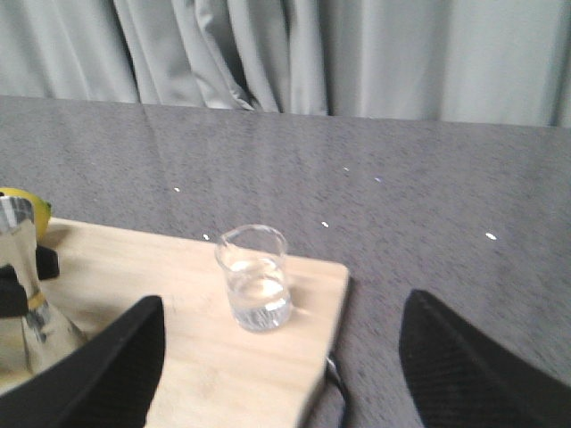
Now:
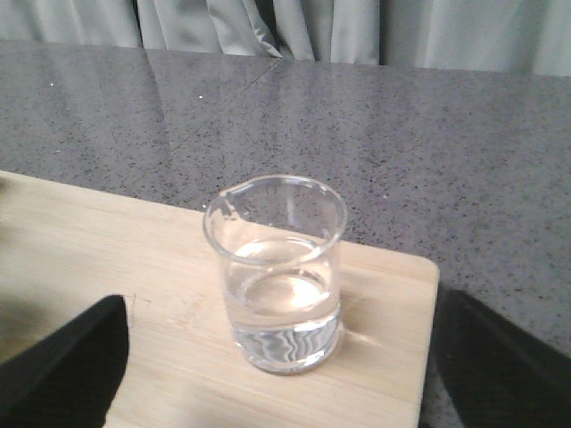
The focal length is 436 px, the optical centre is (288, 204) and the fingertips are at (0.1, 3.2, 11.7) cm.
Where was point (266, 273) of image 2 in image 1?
[248, 278]
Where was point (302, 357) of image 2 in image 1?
[270, 323]
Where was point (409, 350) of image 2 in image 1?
[326, 316]
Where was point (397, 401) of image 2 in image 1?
[319, 341]
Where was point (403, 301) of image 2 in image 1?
[325, 290]
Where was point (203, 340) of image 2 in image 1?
[216, 318]
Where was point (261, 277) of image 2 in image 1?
[246, 281]
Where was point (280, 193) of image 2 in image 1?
[253, 235]
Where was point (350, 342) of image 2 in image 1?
[295, 314]
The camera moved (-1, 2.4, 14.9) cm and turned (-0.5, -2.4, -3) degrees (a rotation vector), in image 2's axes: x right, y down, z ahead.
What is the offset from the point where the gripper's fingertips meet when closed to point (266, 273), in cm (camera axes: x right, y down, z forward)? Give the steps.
In image 1: (248, 278)
Lens distortion: small
Without the rotation = (248, 278) rotated by (0.5, 2.4, 3) degrees = (263, 272)
Parallax in x = 263 - 266 = -3 px, too small to triangulate
Depth ≈ 14.7 cm
Right of the camera = (x - centre x) * depth / focal length = (266 - 288) * 14.7 / 436 = -0.7 cm
Down from the camera = (y - centre y) * depth / focal length = (273 - 204) * 14.7 / 436 = 2.3 cm
Offset = (right, down, depth) - fingertips = (-0.7, 2.3, 14.7) - (0.1, 3.2, 11.7) = (-0.8, -0.9, 3.0) cm
Would closing now pinch that exact spot? no
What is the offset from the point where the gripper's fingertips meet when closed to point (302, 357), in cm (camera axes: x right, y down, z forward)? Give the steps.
In image 1: (270, 323)
Lens distortion: small
Without the rotation = (270, 323) rotated by (0.5, 2.4, 3) degrees = (282, 318)
Parallax in y = 318 - 357 = -39 px
Pixels from centre = 318 - 204 = 114 px
Depth = (focal length * move down - pixels from centre * move ahead) / parallax = (436 * 2.4 - 114 * 14.9) / (-39) = (1046.4 - 1698.6) / (-39) = -652.2 / (-39) = 16.7 cm
Right of the camera = (x - centre x) * depth / focal length = (302 - 288) * 16.7 / 436 = 0.5 cm
Down from the camera = (y - centre y) * depth / focal length = (357 - 204) * 16.7 / 436 = 5.9 cm
Offset = (right, down, depth) - fingertips = (0.5, 5.9, 16.7) - (0.1, 3.2, 11.7) = (0.4, 2.7, 5.0) cm
Would closing now pinch that exact spot? no
